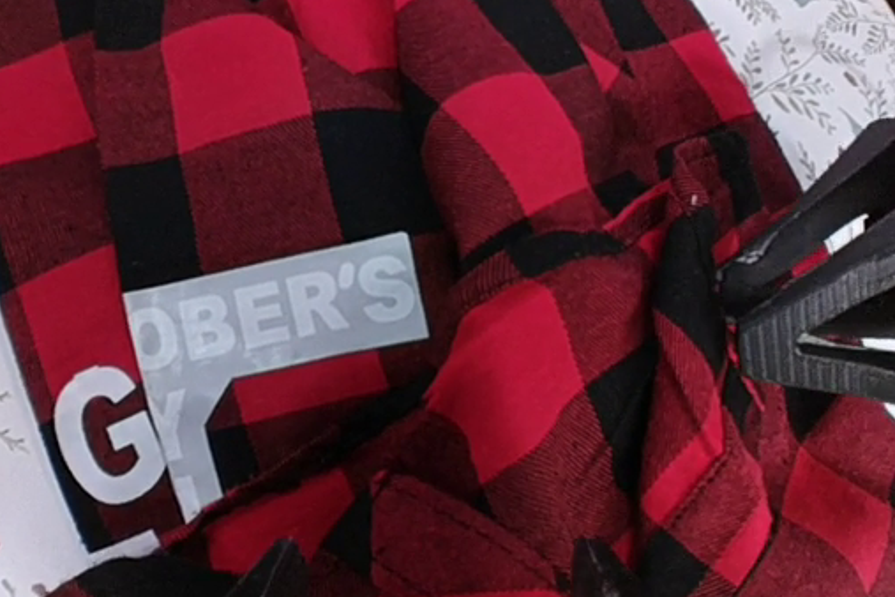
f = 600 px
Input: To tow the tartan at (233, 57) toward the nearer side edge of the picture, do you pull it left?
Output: Yes.
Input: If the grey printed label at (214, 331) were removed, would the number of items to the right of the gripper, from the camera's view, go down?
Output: No.
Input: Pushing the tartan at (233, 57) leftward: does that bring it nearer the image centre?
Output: No.
